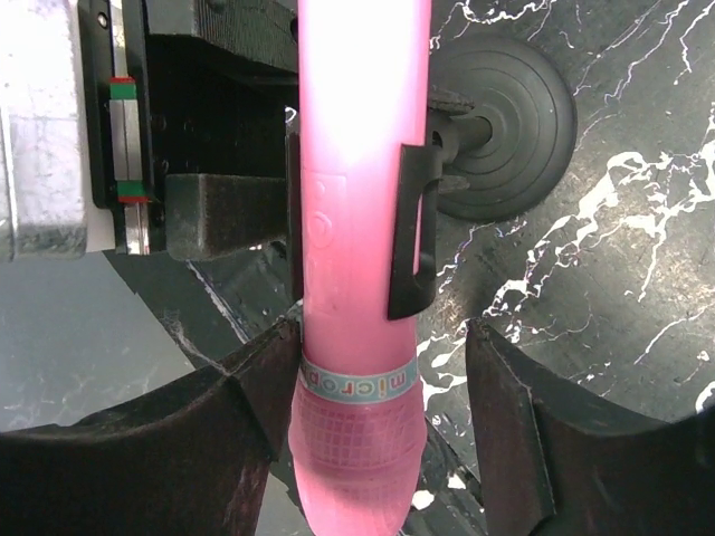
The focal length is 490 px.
Taking the black hub as the reference point, is the pink microphone to the right or to the left in the picture?
Answer:
Left
which direction in depth does the black hub travel to get to the pink microphone: farther from the camera or closer to it?
Answer:
Closer
Which is it in the photo: is the pink microphone up or down from the black hub?
Answer:
Down
